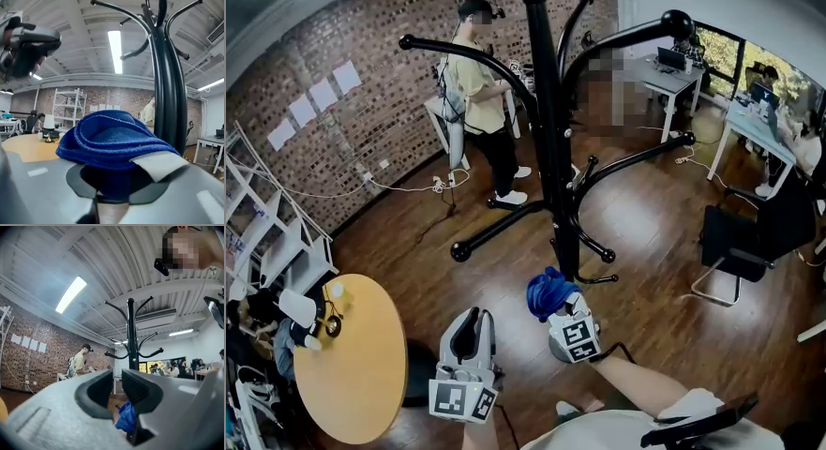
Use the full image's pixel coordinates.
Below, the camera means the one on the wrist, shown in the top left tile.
Taking depth into account, what's the distance between the spot at (116, 84) and the spot at (129, 99)?
68cm

Does the gap between the lens and the spot at (129, 99) exceed 400cm? Reply YES or NO.
NO

Next, the distance between the spot at (105, 108) and the spot at (124, 76).
123cm

